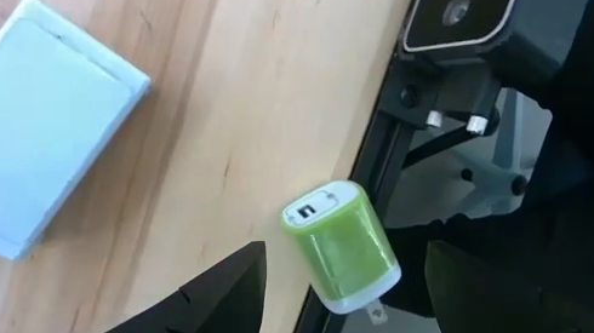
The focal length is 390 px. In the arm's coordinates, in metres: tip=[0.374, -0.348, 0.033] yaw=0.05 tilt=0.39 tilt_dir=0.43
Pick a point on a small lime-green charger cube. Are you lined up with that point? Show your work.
Small lime-green charger cube: at (340, 246)
Spot straight below the gripper: (332, 240)
Offset right in the picture ≈ 0.003 m
Offset up in the picture ≈ -0.002 m
Picture right, in the arm's axes = (cos(yaw), sin(yaw)) = (cos(0.05), sin(0.05)) = (0.999, 0.050)
Picture up, in the arm's axes = (-sin(yaw), cos(yaw)) = (-0.050, 0.999)
Move = offset right · picture right + offset up · picture up = 0.003 · (0.999, 0.050) + (-0.002) · (-0.050, 0.999) = (0.003, -0.002) m
Target = tip + move = (0.374, -0.348) + (0.003, -0.002) = (0.377, -0.350) m
Distance to move = √(0.003² + (-0.002)²) = 0.004 m
Lined up (within 0.02 m)? 0.004 < 0.02, so yes
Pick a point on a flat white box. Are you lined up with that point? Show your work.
Flat white box: at (26, 122)
Spot straight below the gripper: (332, 240)
Offset right in the picture ≈ -0.078 m
Offset up in the picture ≈ 0.037 m
Picture right, in the arm's axes = (cos(yaw), sin(yaw)) = (cos(0.05), sin(0.05)) = (0.999, 0.050)
Picture up, in the arm's axes = (-sin(yaw), cos(yaw)) = (-0.050, 0.999)
Move = offset right · picture right + offset up · picture up = -0.078 · (0.999, 0.050) + 0.037 · (-0.050, 0.999) = (-0.080, 0.033) m
Target = tip + move = (0.374, -0.348) + (-0.080, 0.033) = (0.294, -0.315) m
Distance to move = √((-0.080)² + 0.033²) = 0.087 m
Lined up (within 0.02 m)? 0.087 ≥ 0.02, so no
